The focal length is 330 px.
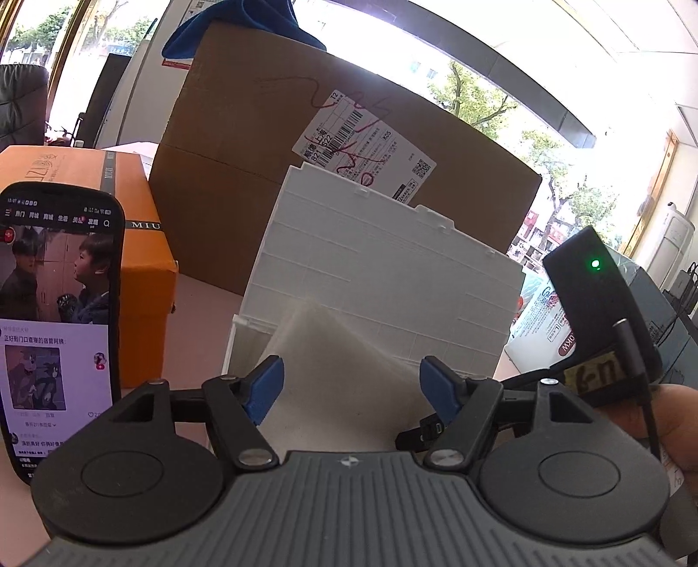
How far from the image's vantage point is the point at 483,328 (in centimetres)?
24.7

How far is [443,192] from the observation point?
33.4cm

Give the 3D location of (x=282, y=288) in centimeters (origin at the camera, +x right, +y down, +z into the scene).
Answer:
(-4.2, 0.2, 19.6)

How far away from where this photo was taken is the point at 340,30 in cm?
279.4

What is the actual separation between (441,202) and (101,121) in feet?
7.625

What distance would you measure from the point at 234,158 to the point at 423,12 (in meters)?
3.824

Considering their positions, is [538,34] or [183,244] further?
[538,34]

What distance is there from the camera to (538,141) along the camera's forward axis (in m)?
3.388

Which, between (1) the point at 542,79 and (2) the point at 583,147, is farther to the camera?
(2) the point at 583,147

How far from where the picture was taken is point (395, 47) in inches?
115.36

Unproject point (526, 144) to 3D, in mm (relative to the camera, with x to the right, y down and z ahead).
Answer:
(2220, -1778, 3427)

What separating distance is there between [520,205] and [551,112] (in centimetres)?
419.5

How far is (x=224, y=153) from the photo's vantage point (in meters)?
0.294

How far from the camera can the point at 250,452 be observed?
6.2 cm

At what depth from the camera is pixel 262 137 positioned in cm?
29.2

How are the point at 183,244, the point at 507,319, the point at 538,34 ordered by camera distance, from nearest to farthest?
the point at 507,319, the point at 183,244, the point at 538,34

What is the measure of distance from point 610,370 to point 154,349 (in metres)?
0.271

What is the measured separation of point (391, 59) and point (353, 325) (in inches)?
150.02

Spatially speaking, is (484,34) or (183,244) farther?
(484,34)

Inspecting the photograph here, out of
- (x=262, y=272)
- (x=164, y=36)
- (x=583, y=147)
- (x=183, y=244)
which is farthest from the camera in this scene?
(x=583, y=147)

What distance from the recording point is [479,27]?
249.9cm

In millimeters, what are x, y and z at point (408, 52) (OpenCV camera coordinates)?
(657, -2621, 2962)

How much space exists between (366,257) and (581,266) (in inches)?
5.10
